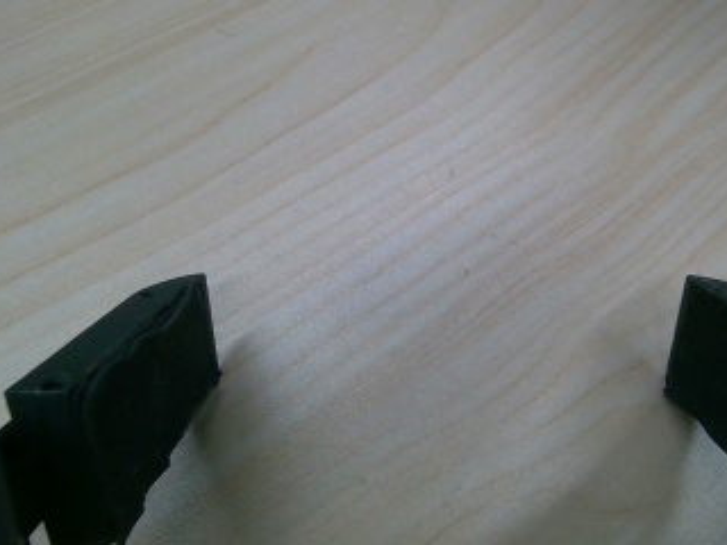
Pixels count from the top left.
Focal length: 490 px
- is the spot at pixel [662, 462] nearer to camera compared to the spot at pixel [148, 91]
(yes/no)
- Yes
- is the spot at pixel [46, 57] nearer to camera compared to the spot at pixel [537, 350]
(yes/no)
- No
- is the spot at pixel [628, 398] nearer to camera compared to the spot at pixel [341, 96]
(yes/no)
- Yes
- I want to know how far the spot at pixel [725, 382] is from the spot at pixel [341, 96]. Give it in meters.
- About 0.108 metres
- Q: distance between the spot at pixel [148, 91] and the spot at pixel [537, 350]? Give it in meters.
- About 0.121 metres
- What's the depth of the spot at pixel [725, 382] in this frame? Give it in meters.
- About 0.069 metres
